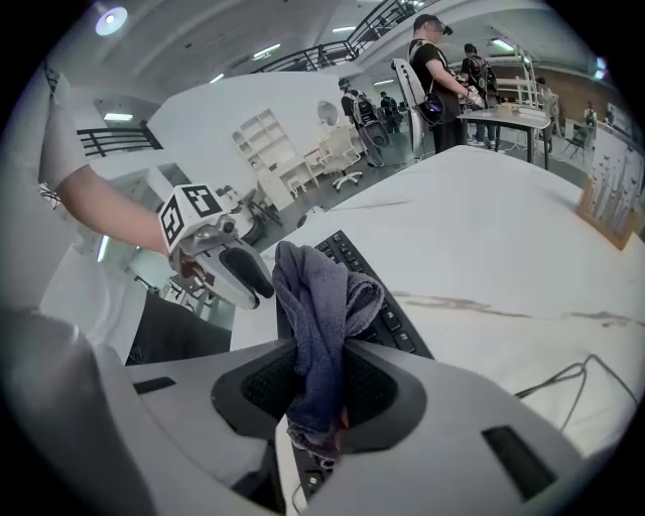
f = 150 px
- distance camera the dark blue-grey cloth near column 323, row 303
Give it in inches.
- 4 in from the camera.
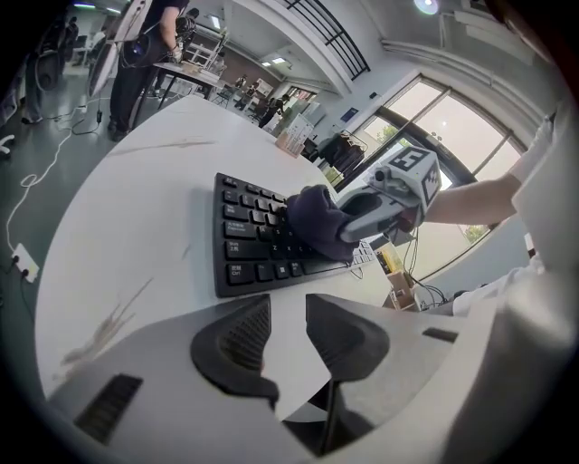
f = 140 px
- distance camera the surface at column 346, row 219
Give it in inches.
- 7 in from the camera.
